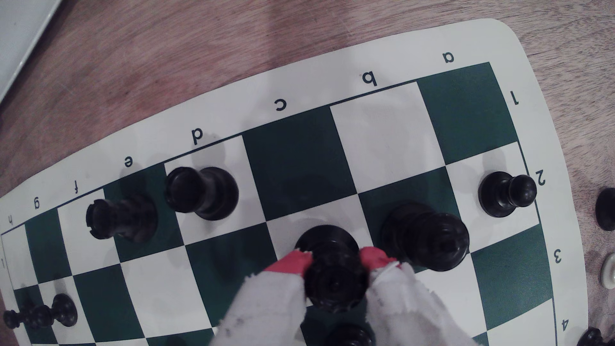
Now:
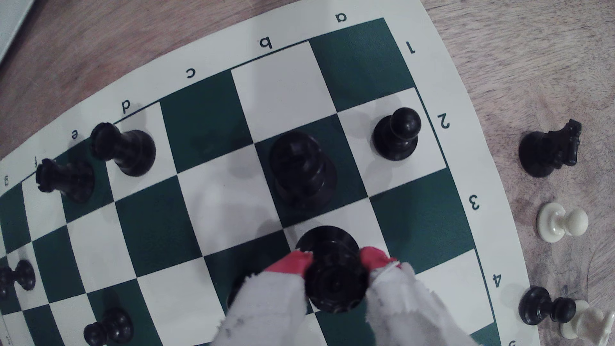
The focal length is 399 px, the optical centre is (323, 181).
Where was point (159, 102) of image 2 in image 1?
[241, 135]
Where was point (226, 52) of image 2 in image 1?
[324, 84]
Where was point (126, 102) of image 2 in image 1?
[197, 131]
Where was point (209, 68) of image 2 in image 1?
[304, 101]
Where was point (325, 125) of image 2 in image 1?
[433, 178]
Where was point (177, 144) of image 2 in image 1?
[266, 187]
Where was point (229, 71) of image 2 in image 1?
[327, 107]
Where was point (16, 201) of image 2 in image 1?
[50, 229]
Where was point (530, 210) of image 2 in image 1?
[598, 260]
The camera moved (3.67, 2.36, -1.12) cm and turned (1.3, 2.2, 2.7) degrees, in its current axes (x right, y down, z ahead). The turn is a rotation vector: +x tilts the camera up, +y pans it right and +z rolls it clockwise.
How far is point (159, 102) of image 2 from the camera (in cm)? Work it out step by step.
In image 1: (241, 135)
Lens distortion: too large to triangulate
Depth ≈ 16.7 cm
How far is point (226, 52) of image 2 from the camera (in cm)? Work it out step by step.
In image 1: (324, 84)
Lens distortion: too large to triangulate
Depth ≈ 16.9 cm
